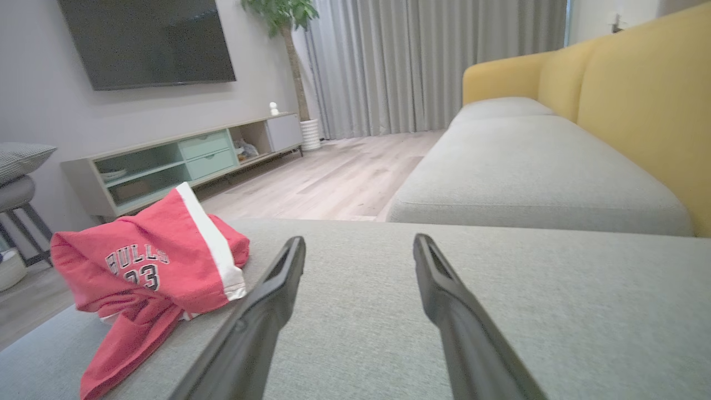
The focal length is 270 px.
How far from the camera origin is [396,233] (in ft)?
1.331

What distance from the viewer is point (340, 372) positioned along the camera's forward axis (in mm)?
211

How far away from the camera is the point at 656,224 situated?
0.450m

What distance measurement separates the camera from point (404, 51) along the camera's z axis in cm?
318.2

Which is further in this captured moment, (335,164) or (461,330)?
(335,164)

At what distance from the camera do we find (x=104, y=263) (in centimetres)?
28.0

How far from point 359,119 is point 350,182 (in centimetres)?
211.2

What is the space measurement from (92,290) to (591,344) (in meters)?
0.456

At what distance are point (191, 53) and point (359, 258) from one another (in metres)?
2.651

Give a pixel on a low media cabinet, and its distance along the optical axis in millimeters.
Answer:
(167, 160), 2025 millimeters

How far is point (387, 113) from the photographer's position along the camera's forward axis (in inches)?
140.30

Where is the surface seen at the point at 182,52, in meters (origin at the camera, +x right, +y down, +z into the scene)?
(-1.362, -1.337, 2.094)

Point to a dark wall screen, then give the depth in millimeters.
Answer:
[150, 39], 1876 millimeters

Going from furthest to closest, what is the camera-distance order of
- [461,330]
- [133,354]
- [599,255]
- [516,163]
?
[516,163], [599,255], [133,354], [461,330]

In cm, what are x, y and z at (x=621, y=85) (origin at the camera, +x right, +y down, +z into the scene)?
(81.4, -41.9, 79.6)

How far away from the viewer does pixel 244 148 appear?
8.501ft

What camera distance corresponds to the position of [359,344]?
0.755ft

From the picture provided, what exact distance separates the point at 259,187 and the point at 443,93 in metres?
2.410

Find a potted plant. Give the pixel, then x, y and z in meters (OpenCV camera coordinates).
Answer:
(278, 16), at (-0.816, -2.154, 2.810)

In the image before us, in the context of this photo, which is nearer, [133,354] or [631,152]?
[133,354]
